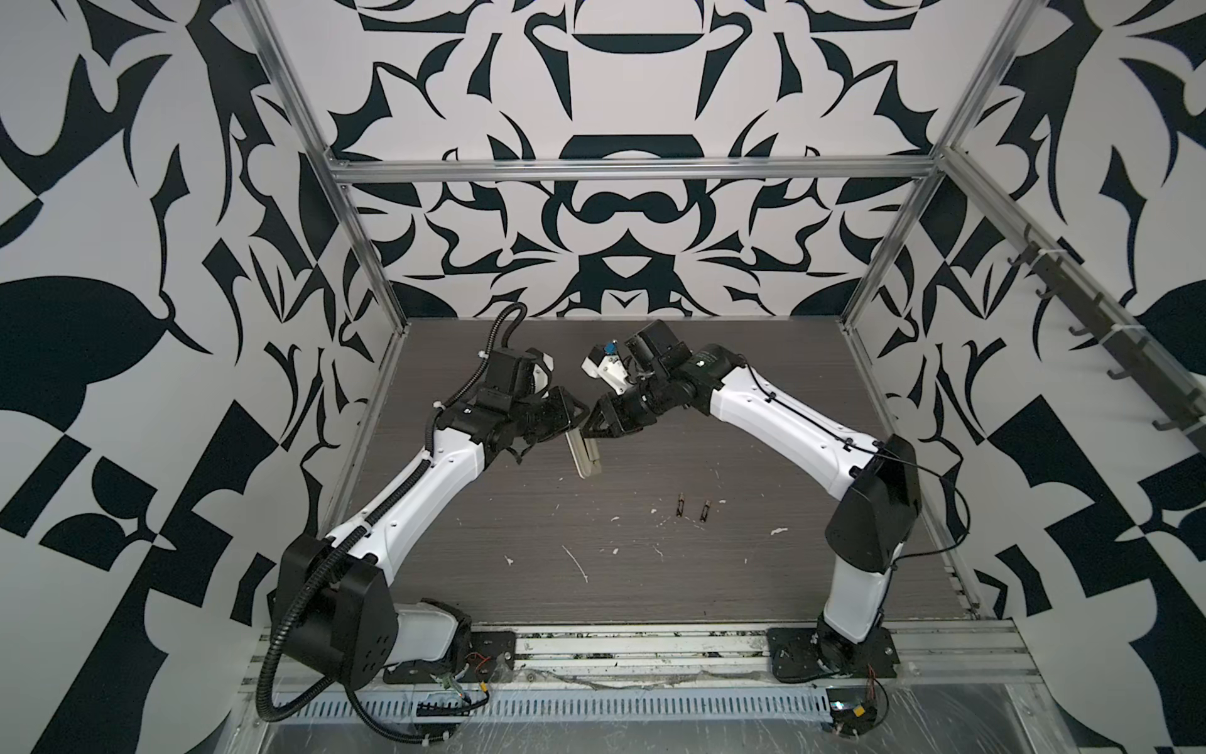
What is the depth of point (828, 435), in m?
0.508
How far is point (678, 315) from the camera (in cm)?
127.3
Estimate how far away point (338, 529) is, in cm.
44.2
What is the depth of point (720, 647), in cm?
76.1
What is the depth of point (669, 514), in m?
0.901
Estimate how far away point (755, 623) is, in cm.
78.7
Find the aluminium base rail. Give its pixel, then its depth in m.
(662, 661), 0.750 m
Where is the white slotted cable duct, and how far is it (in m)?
(382, 709), 0.710 m
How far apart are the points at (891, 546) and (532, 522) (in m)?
0.609
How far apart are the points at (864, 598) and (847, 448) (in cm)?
21.9
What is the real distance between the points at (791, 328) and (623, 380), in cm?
70.1
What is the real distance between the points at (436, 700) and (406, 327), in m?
0.850
